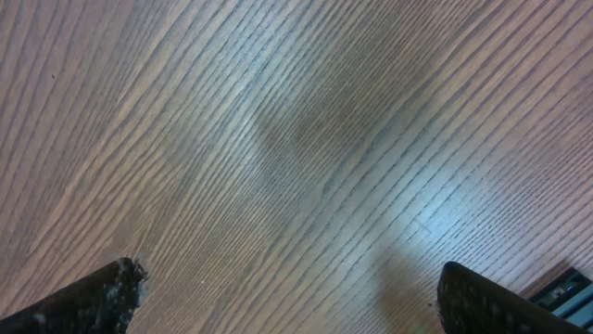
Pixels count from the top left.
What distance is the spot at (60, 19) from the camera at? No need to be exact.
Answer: The spot at (60, 19) sits about 22 centimetres away.
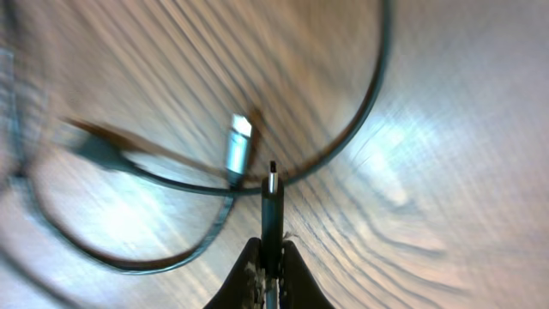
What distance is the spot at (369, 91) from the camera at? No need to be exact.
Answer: The spot at (369, 91) sits about 13 centimetres away.
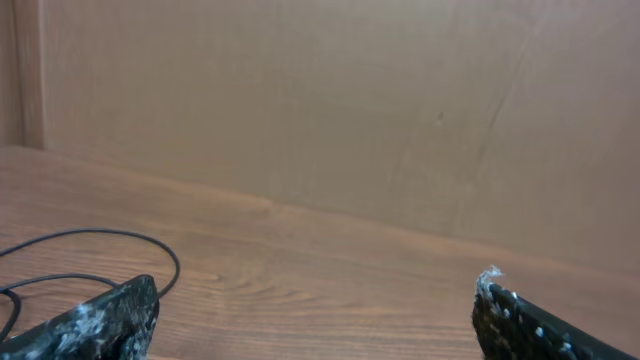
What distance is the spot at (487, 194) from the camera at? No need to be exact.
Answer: The spot at (487, 194) sits about 65 centimetres away.
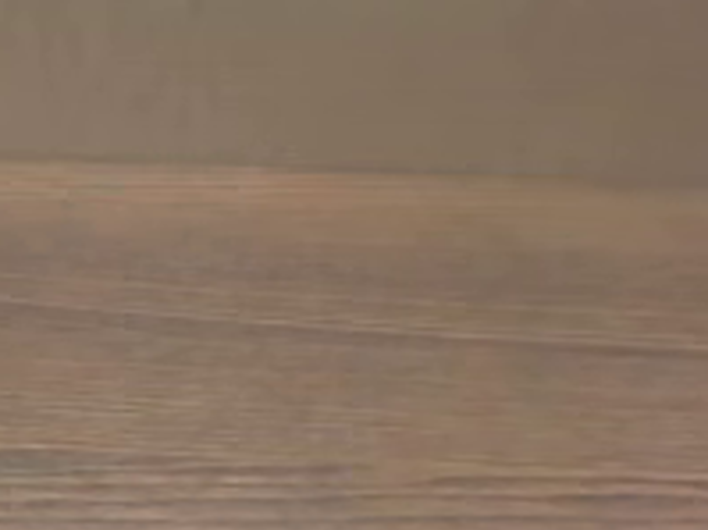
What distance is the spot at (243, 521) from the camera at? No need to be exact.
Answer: The spot at (243, 521) sits about 38 centimetres away.
